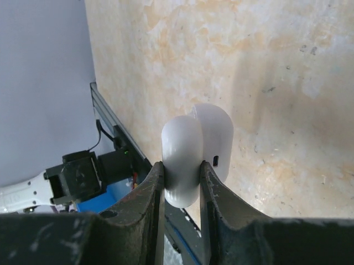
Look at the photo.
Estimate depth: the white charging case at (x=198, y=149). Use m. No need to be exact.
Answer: roughly 0.13 m
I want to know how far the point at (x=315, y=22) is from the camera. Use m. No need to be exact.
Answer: roughly 0.13 m
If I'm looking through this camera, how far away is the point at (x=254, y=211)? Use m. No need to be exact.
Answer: roughly 0.08 m
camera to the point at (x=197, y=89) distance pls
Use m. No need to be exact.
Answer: roughly 0.24 m
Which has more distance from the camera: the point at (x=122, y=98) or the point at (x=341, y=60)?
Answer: the point at (x=122, y=98)
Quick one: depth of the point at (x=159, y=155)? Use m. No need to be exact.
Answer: roughly 0.38 m
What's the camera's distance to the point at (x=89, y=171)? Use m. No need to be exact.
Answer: roughly 0.43 m
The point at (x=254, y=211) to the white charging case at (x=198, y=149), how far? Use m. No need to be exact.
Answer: roughly 0.06 m
